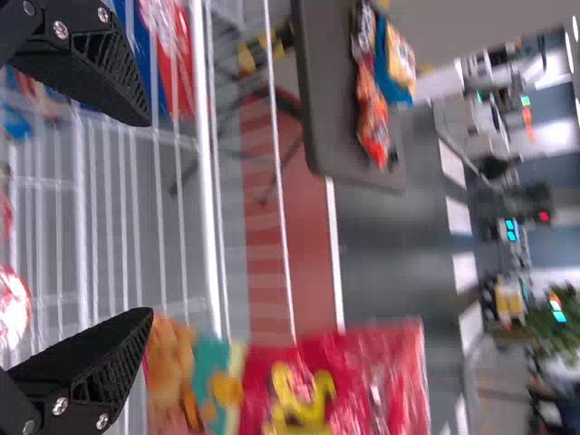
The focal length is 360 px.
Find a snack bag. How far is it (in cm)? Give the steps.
Position in the image: (357, 381)
Edge pixels: (190, 377), (425, 377)
Span in the image = 425 - 190 = 235 px
Actual span ≈ 16.3 cm
Depth = focal length * actual span / span in the image = 360 * 16.3 / 235 = 25.0 cm
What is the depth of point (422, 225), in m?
4.283
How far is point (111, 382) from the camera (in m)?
0.124
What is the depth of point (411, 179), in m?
4.189
